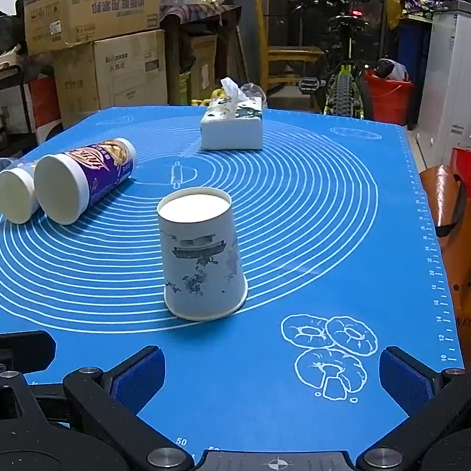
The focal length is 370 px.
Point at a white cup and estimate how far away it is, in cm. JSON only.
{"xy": [206, 285], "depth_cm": 25.2}
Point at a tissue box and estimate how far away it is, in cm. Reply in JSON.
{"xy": [228, 126], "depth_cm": 50.1}
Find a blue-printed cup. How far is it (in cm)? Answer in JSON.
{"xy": [70, 181], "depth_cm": 33.1}
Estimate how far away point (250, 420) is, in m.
0.206
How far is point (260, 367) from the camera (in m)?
0.237
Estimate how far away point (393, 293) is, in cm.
29.5
